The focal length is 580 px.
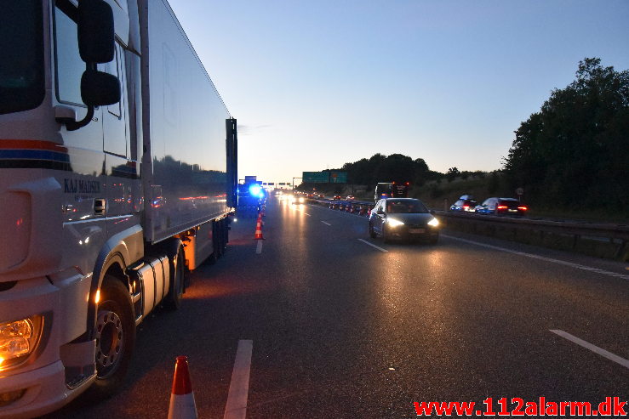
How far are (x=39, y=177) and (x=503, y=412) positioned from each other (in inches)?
144

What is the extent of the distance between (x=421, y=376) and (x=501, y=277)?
21.2 feet

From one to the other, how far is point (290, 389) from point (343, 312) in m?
3.16

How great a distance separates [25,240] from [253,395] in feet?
7.02

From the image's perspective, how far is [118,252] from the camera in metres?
5.04

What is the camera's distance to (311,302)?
857 cm

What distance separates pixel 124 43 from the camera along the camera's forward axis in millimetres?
5547

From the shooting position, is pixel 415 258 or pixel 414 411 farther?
pixel 415 258

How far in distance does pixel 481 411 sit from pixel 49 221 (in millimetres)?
3340

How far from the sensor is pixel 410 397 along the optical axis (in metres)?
4.59

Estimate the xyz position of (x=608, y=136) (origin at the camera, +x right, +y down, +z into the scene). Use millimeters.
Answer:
(24600, -6132, 48250)

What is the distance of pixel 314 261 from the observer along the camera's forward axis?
45.1ft

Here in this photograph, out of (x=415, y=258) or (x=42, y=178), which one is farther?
(x=415, y=258)

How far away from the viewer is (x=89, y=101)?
13.2ft

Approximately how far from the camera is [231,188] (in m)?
16.4

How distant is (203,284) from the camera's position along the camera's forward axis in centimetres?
1044

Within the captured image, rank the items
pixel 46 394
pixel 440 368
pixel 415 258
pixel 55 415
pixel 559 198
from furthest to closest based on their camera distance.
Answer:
1. pixel 559 198
2. pixel 415 258
3. pixel 440 368
4. pixel 55 415
5. pixel 46 394

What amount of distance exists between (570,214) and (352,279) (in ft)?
131

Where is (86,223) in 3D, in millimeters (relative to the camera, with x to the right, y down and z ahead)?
(-1669, 100, 4215)

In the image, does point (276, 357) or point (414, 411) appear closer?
point (414, 411)

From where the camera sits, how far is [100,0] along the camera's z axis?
3838 millimetres

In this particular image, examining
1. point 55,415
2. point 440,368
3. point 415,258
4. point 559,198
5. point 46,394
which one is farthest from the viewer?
point 559,198

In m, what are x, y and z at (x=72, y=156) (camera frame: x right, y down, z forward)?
(-1.68, -0.37, 3.99)
